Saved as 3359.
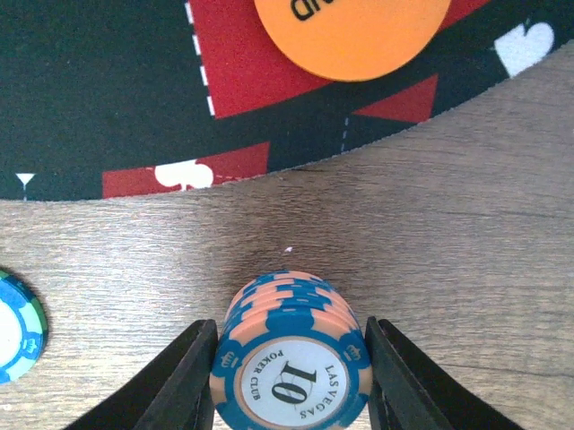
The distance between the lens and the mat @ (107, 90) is 3.5 in.
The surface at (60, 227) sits 4.0 in from the camera.
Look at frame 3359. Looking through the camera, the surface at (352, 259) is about 4.2 in away.
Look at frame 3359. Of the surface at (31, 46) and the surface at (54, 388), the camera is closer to the surface at (31, 46).
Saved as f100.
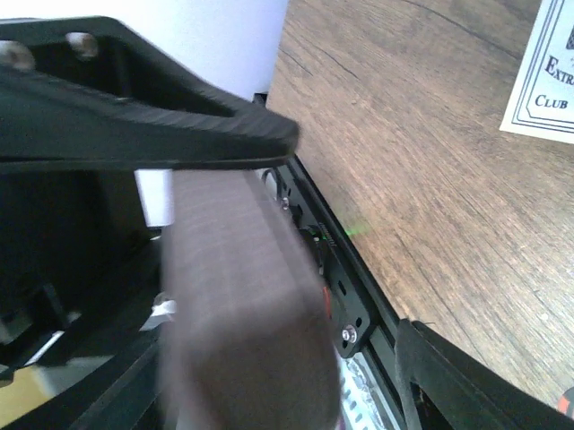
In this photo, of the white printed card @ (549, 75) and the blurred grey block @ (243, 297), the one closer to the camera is the blurred grey block.
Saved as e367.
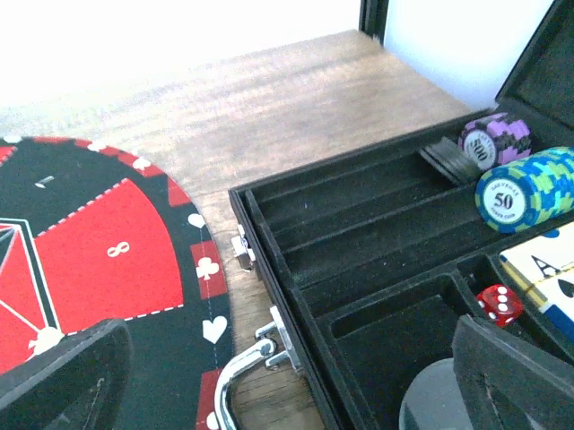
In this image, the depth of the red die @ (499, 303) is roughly 6.9 in.
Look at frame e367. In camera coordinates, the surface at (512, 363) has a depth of 2.8 in.
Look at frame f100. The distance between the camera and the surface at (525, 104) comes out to 6.1 in.
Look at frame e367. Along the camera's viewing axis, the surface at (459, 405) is 6.0 in out.
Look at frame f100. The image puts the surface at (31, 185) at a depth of 3.8 in.
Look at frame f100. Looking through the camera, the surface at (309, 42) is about 14.8 in away.
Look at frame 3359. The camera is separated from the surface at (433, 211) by 4.1 in.
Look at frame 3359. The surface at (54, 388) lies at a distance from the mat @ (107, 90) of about 3.8 in.
